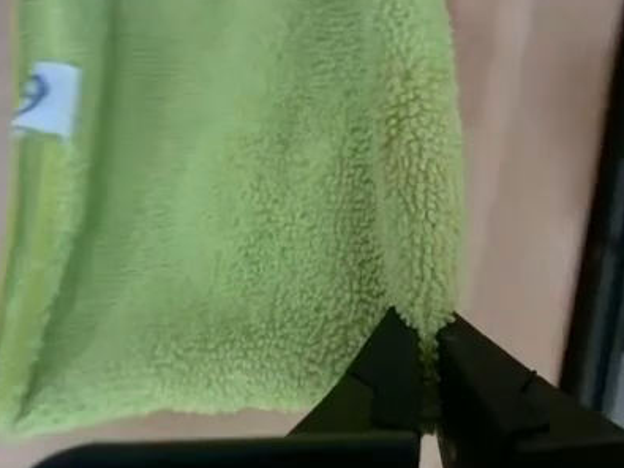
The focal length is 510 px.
Q: Need depth of the green cloth from the camera.
A: The camera is 6.2 inches from the green cloth.
Q: What's the camera depth reading for the small white tag?
A: 5.8 inches.
Q: How long is the small white tag at its longest point?
A: My estimate is 0.8 inches.
